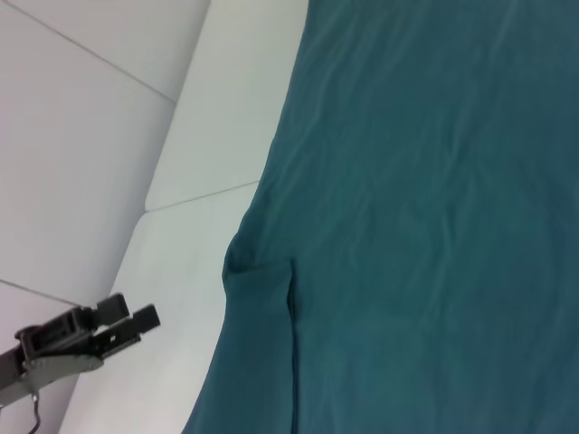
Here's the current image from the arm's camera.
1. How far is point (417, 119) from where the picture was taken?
Roughly 47.1 cm
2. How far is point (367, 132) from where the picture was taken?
Roughly 51.4 cm
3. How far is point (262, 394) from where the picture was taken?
Roughly 47.1 cm
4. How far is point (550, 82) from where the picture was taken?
Roughly 38.4 cm
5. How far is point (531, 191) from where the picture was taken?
Roughly 36.1 cm
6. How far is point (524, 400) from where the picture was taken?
Roughly 31.1 cm
